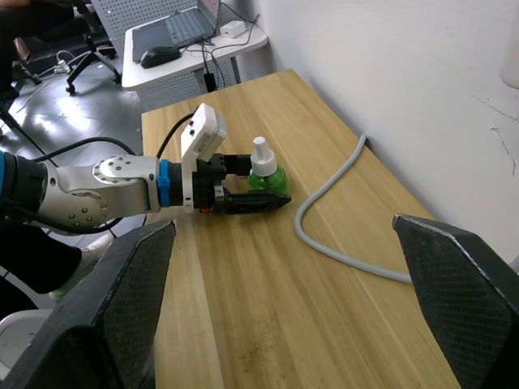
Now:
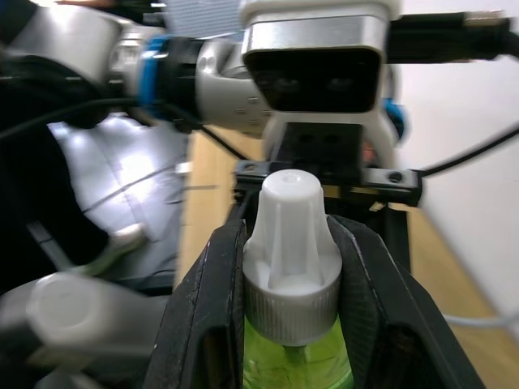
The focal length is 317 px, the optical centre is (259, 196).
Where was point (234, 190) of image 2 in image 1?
moved
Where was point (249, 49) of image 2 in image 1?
moved
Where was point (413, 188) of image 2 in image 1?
moved
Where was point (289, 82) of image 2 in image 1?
moved
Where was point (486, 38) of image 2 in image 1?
moved
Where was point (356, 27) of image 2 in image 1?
moved
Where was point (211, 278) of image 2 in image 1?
on the gripper
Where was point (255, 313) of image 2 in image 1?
on the gripper
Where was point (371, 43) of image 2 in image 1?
moved
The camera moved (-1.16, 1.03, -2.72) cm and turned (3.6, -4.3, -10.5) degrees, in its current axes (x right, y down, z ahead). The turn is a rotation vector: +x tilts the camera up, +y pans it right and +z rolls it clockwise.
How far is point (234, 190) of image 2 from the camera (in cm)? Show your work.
Same point in image 1: it moved, so can't triangulate
Depth ~ 14.2 cm
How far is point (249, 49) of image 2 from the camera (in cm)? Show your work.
Same point in image 1: it moved, so can't triangulate
Depth ~ 9.6 cm
